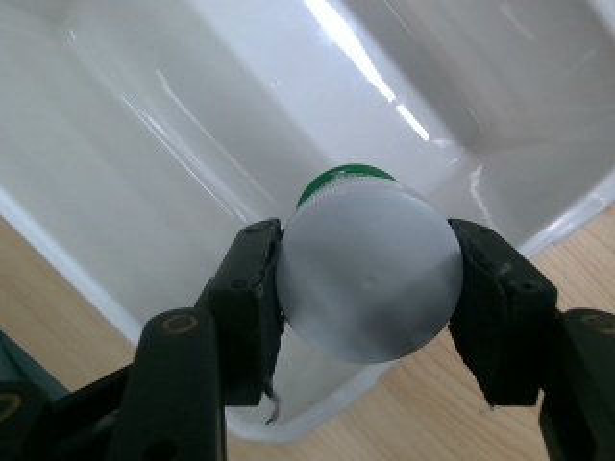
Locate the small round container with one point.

(366, 269)

